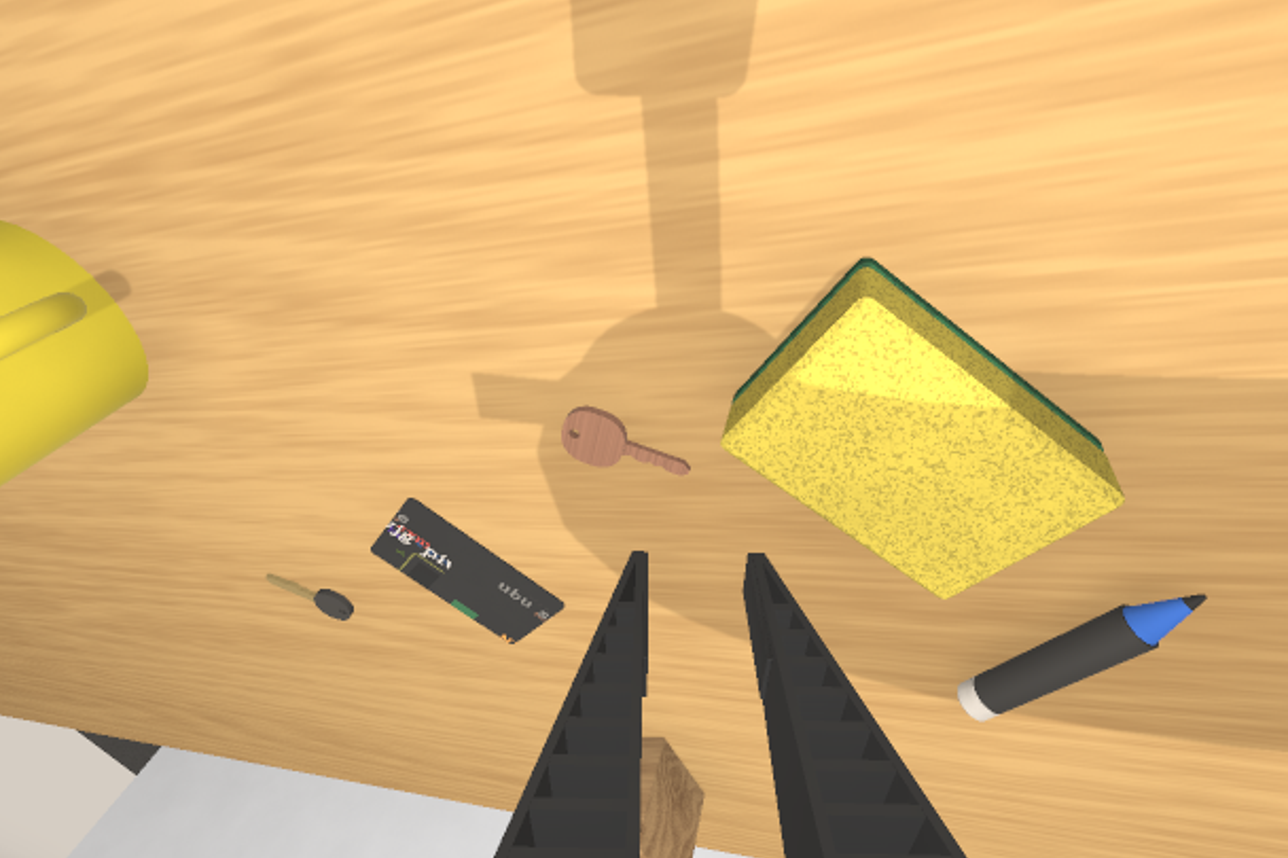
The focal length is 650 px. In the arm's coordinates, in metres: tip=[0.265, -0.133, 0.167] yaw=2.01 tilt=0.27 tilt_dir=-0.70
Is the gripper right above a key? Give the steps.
Key: at (609, 441)
Going straight down, the gripper lands at: (755, 348)
Offset right in the picture: about -0.046 m
Offset up in the picture: about -0.041 m
Picture right, in the arm's axes = (cos(yaw), sin(yaw)) = (cos(2.01), sin(2.01)) = (-0.425, 0.905)
Picture up, in the arm's axes = (-sin(yaw), cos(yaw)) = (-0.905, -0.425)
Move = offset right * picture right + offset up * picture up = -0.046 * (-0.425, 0.905) + (-0.041) * (-0.905, -0.425) = (0.057, -0.024) m
Target = tip + move = (0.265, -0.133) + (0.057, -0.024) = (0.322, -0.157) m
Distance to move = sqrt(0.057^2 + (-0.024)^2) = 0.062 m
Lined up (within 0.02 m)? 0.062 >= 0.02, so no
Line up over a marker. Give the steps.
Marker: at (1072, 655)
Going straight down, the gripper lands at: (755, 348)
Offset right in the picture: about 0.122 m
Offset up in the picture: about -0.094 m
Picture right, in the arm's axes = (cos(yaw), sin(yaw)) = (cos(2.01), sin(2.01)) = (-0.425, 0.905)
Picture up, in the arm's axes = (-sin(yaw), cos(yaw)) = (-0.905, -0.425)
Move = offset right * picture right + offset up * picture up = 0.122 * (-0.425, 0.905) + (-0.094) * (-0.905, -0.425) = (0.033, 0.150) m
Target = tip + move = (0.265, -0.133) + (0.033, 0.150) = (0.298, 0.017) m
Distance to move = sqrt(0.033^2 + 0.150^2) = 0.154 m
Lined up to begin with (within 0.02 m)? 0.154 >= 0.02, so no
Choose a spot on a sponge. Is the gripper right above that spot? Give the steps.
Sponge: at (916, 437)
Going straight down, the gripper lands at: (755, 348)
Offset right in the picture: about 0.046 m
Offset up in the picture: about -0.005 m
Picture right, in the arm's axes = (cos(yaw), sin(yaw)) = (cos(2.01), sin(2.01)) = (-0.425, 0.905)
Picture up, in the arm's axes = (-sin(yaw), cos(yaw)) = (-0.905, -0.425)
Move = offset right * picture right + offset up * picture up = 0.046 * (-0.425, 0.905) + (-0.005) * (-0.905, -0.425) = (-0.015, 0.044) m
Target = tip + move = (0.265, -0.133) + (-0.015, 0.044) = (0.250, -0.089) m
Distance to move = sqrt((-0.015)^2 + 0.044^2) = 0.046 m
Lined up (within 0.02 m)? 0.046 >= 0.02, so no
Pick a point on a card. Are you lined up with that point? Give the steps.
Card: at (464, 573)
Going straight down, the gripper lands at: (755, 348)
Offset right in the picture: about -0.121 m
Offset up in the picture: about -0.134 m
Picture right, in the arm's axes = (cos(yaw), sin(yaw)) = (cos(2.01), sin(2.01)) = (-0.425, 0.905)
Picture up, in the arm's axes = (-sin(yaw), cos(yaw)) = (-0.905, -0.425)
Move = offset right * picture right + offset up * picture up = -0.121 * (-0.425, 0.905) + (-0.134) * (-0.905, -0.425) = (0.173, -0.053) m
Target = tip + move = (0.265, -0.133) + (0.173, -0.053) = (0.438, -0.186) m
Distance to move = sqrt(0.173^2 + (-0.053)^2) = 0.181 m
Lined up (within 0.02 m)? 0.181 >= 0.02, so no
